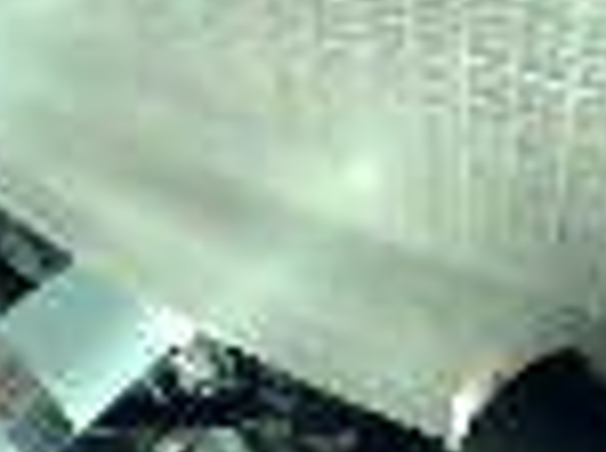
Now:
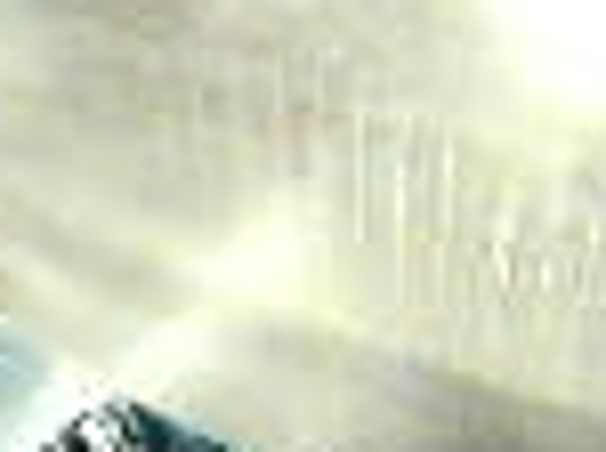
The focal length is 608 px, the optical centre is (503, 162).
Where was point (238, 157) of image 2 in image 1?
[324, 58]
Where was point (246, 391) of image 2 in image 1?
[338, 332]
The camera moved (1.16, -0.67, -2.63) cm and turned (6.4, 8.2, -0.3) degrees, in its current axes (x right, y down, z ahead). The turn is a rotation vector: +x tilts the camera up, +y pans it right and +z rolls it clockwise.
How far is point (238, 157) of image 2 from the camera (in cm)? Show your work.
Match in image 1: (324, 58)
Lens distortion: too large to triangulate
Depth ≈ 13.8 cm
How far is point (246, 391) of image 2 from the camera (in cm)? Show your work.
Match in image 1: (338, 332)
Lens distortion: too large to triangulate
Depth ≈ 18.1 cm
